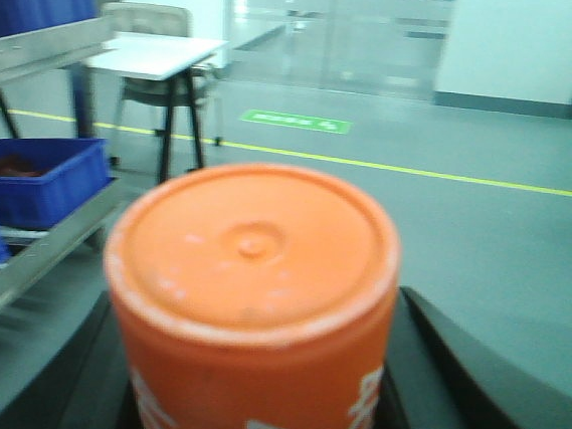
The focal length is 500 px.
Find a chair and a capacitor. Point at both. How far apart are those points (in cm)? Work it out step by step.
Chair: at (135, 17), depth ≈ 231.0 cm
Capacitor: at (250, 274), depth ≈ 7.4 cm
Gap in the image plane ≈ 95.3 cm
Depth gap = 231.0 - 7.4 = 223.6 cm
Total distance = √(gap in the image plane² + depth gap²) = √(95.3² + 223.6²) = 243.1 cm
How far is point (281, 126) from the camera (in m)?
3.29
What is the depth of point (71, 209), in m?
1.55
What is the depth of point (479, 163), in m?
2.81
